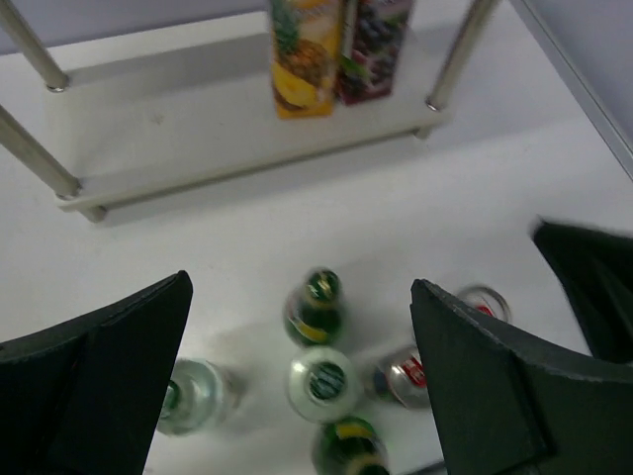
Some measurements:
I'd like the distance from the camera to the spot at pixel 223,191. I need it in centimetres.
51.6cm
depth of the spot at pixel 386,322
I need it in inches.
18.3in
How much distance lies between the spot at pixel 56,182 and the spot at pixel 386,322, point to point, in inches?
15.6in
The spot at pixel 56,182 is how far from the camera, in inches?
16.0in
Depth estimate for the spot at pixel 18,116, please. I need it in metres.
0.541m
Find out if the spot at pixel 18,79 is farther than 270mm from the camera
Yep
